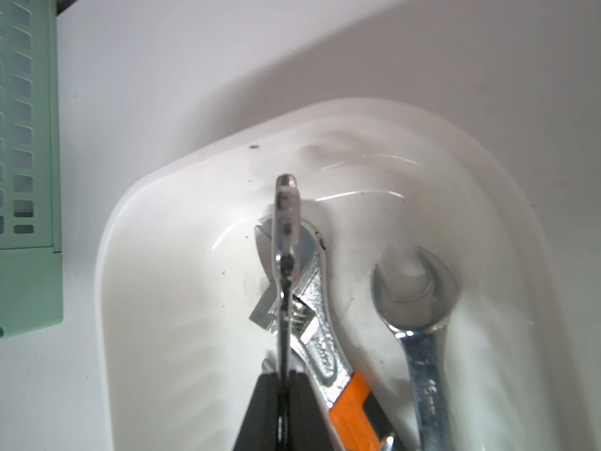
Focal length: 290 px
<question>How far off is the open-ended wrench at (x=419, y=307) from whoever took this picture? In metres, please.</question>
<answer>0.126 m</answer>
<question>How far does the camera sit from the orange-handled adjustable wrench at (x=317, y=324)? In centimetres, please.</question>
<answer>14.1 cm</answer>
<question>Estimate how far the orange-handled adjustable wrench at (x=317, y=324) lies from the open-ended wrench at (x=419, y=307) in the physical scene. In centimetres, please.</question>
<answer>4.6 cm</answer>
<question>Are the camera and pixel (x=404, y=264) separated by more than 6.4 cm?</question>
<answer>yes</answer>
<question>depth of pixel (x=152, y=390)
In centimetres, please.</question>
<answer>14.3 cm</answer>
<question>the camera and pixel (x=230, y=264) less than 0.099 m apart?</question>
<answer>no</answer>
